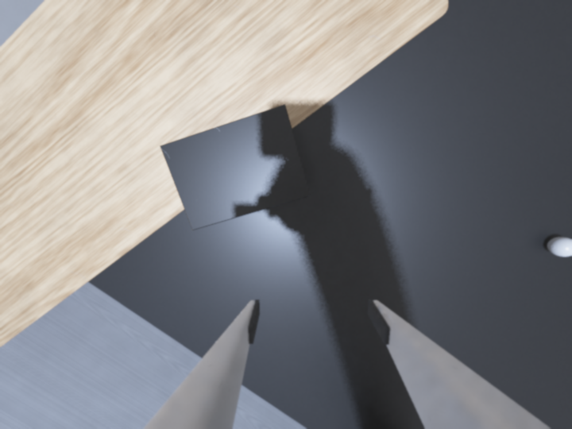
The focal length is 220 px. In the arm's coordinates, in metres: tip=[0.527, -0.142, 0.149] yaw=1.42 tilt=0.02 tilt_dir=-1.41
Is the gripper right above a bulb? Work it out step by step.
Bulb: pixel (560, 246)
Spot straight below the gripper: (301, 224)
Gap right in the picture ≈ 0.275 m
Gap up in the picture ≈ -0.020 m
Picture right, in the arm's axes = (cos(yaw), sin(yaw)) = (cos(1.42), sin(1.42)) = (0.150, 0.989)
Picture up, in the arm's axes = (-sin(yaw), cos(yaw)) = (-0.989, 0.150)
Move = gap right × picture right + gap up × picture up = 0.275 × (0.150, 0.989) + (-0.020) × (-0.989, 0.150) = (0.061, 0.269) m
New position = tip + move = (0.527, -0.142) + (0.061, 0.269) = (0.588, 0.127) m
Distance to move = √(0.061² + 0.269²) = 0.276 m
Lined up (within 0.02 m)? 0.276 ≥ 0.02, so no
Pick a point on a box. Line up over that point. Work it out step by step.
Box: pixel (237, 168)
Spot straight below the gripper: (301, 224)
Gap right in the picture ≈ -0.056 m
Gap up in the picture ≈ 0.064 m
Picture right, in the arm's axes = (cos(yaw), sin(yaw)) = (cos(1.42), sin(1.42)) = (0.150, 0.989)
Picture up, in the arm's axes = (-sin(yaw), cos(yaw)) = (-0.989, 0.150)
Move = gap right × picture right + gap up × picture up = -0.056 × (0.150, 0.989) + 0.064 × (-0.989, 0.150) = (-0.072, -0.046) m
New position = tip + move = (0.527, -0.142) + (-0.072, -0.046) = (0.455, -0.188) m
Distance to move = √((-0.072)² + (-0.046)²) = 0.085 m
Lined up to begin with (within 0.02 m)? 0.085 ≥ 0.02, so no
